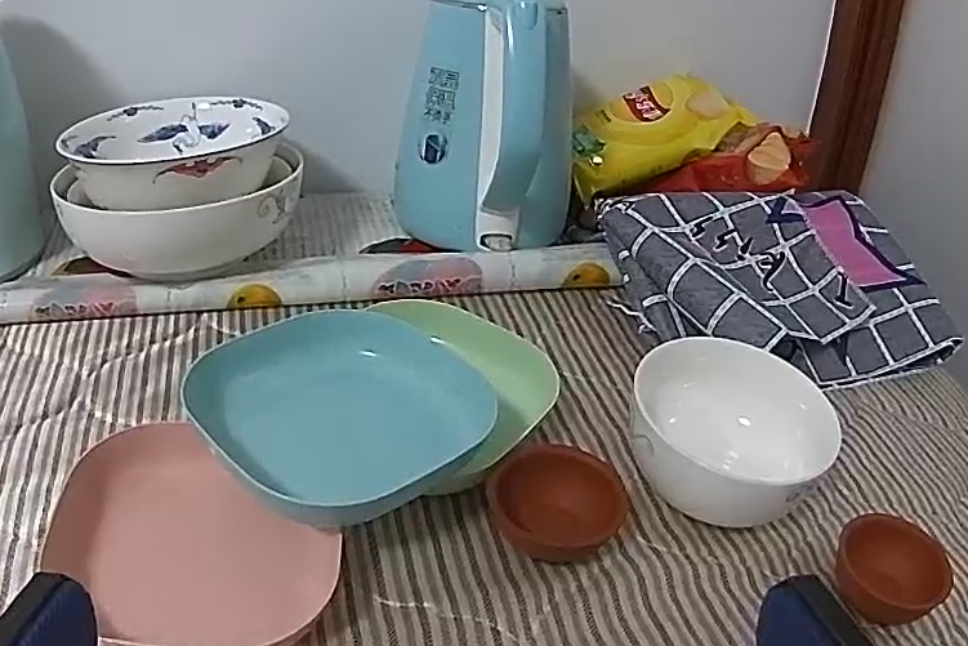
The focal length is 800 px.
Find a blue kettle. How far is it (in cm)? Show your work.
Pixel: (481, 177)
Opposite edges: (407, 110), (570, 124)
Size in pixels = sqrt((570 - 407)^2 + (124 - 110)^2) = 164 px
True size ≈ 12.7 cm
Depth = focal length * true size / size in pixels = 800 * 12.7 / 164 = 62.0 cm
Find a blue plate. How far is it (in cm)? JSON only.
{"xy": [338, 415], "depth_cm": 42.0}
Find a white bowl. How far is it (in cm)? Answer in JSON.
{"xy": [732, 433], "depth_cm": 44.5}
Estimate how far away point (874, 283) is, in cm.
57.1
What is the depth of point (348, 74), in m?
0.670
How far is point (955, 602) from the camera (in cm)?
36.5
